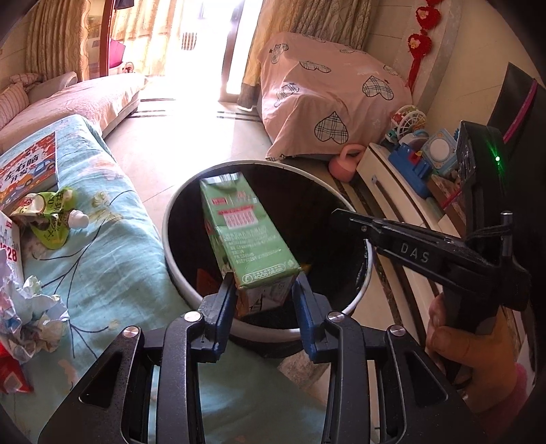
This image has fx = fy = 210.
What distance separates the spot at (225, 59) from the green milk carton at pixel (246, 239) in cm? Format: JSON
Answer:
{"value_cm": 215.3}
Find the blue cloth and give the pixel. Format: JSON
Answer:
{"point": [113, 260]}
